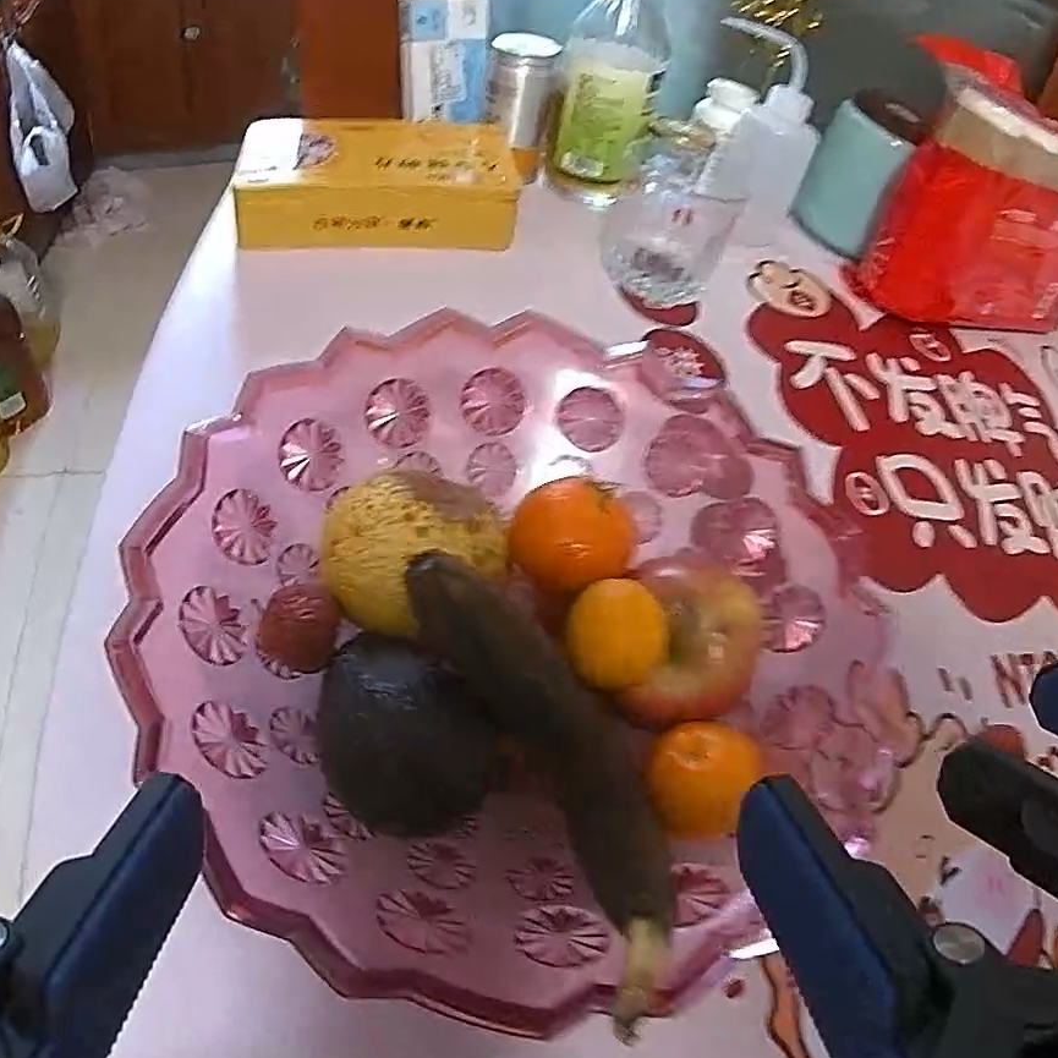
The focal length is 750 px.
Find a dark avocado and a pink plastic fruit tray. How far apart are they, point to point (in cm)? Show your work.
Dark avocado: pixel (407, 739), depth ≈ 21.5 cm
Pink plastic fruit tray: pixel (482, 921), depth ≈ 21.4 cm
Difference across the image ≈ 6.2 cm
Depth difference = 21.5 − 21.4 = 0.1 cm
Total distance = √(difference across the image² + depth difference²) = √(6.2² + 0.1²) = 6.2 cm
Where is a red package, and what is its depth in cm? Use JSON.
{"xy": [999, 209], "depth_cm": 39.7}
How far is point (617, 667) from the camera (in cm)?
22.8
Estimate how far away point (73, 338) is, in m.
1.392
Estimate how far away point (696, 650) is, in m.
0.245
